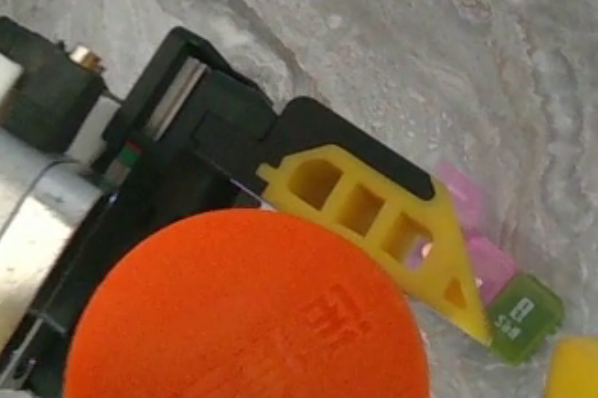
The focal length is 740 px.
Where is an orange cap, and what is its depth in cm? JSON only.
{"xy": [249, 385], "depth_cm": 9.6}
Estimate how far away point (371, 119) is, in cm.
46.2
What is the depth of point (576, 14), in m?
0.424
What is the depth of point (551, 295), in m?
0.358
